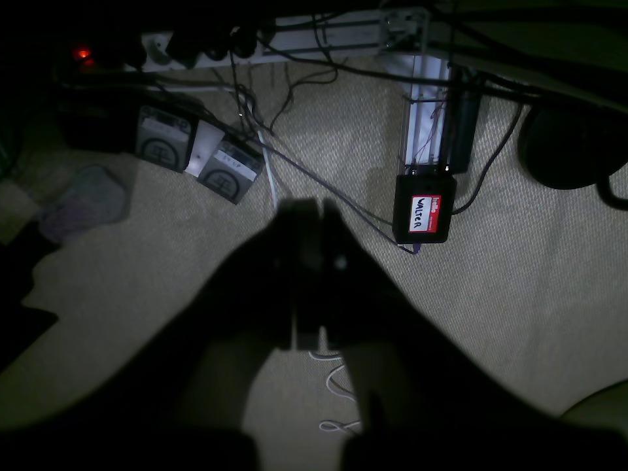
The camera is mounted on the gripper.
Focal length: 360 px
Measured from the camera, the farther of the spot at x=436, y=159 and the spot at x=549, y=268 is the spot at x=549, y=268.
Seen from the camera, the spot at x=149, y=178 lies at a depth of 71.3 cm.
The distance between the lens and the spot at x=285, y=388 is 94.5 cm.
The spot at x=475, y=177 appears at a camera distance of 69.1 cm.
